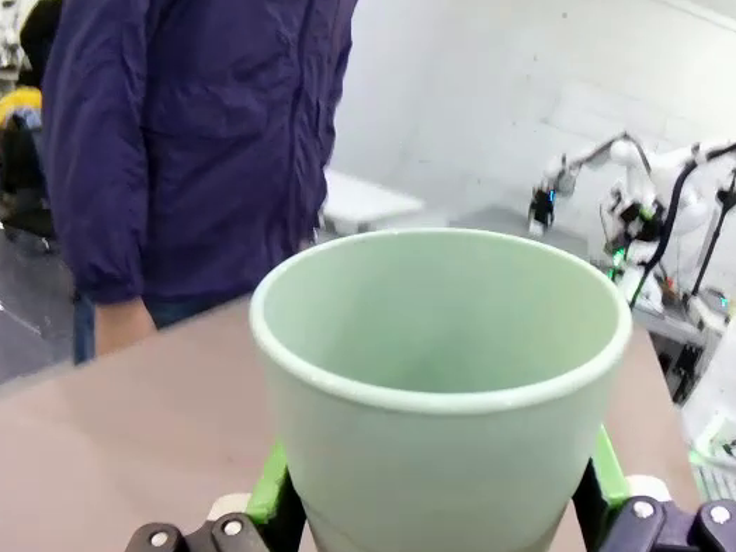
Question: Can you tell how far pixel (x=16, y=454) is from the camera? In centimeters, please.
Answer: Its depth is about 28.7 cm.

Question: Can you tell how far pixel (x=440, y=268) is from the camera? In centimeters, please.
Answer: Its depth is about 14.5 cm.

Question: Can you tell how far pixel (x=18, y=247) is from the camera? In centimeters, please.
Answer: Its depth is about 262.5 cm.

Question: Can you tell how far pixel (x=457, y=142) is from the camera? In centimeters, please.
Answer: Its depth is about 354.9 cm.

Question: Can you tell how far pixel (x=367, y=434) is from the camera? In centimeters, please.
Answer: Its depth is about 8.5 cm.

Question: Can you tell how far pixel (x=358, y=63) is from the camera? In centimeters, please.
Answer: Its depth is about 294.4 cm.

